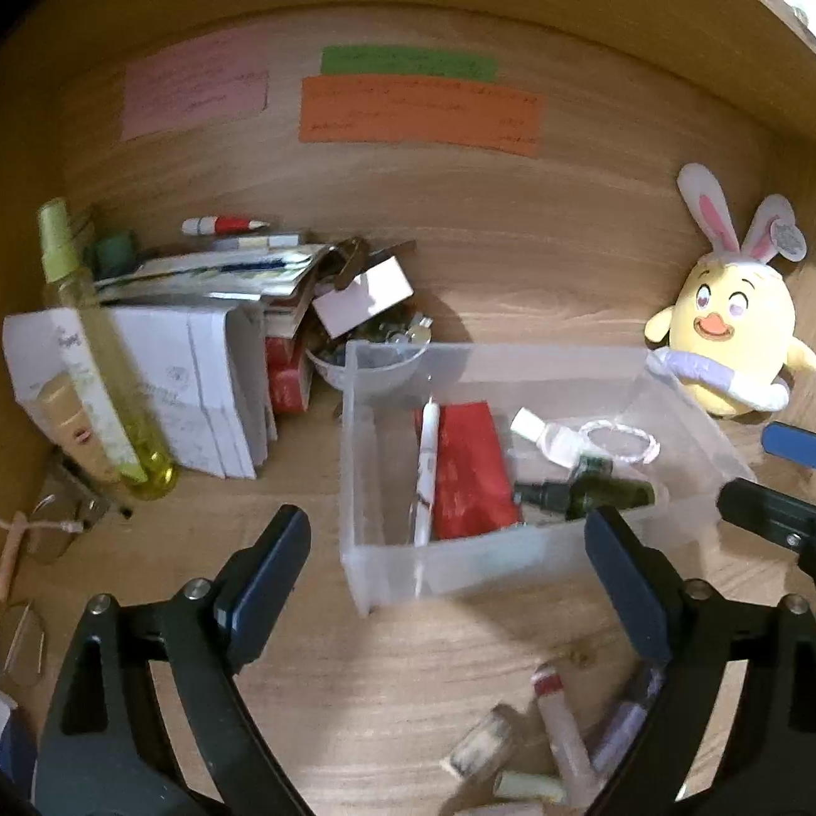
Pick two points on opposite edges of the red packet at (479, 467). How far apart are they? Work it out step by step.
Real size ~ 4.8 cm
Endpoints: (435, 473), (504, 464)
Size in pixels = sqrt((504 - 435)**2 + (473 - 464)**2) = 70 px
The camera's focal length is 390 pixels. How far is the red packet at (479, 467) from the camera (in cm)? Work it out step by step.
Depth = focal length * real size / size in pixels = 390 * 4.8 / 70 = 26.7 cm
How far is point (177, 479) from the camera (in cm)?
24.2
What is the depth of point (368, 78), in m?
0.22
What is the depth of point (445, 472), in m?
0.25
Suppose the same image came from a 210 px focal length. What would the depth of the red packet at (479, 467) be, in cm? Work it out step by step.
Depth = focal length * real size / size in pixels = 210 * 4.8 / 70 = 14.4 cm
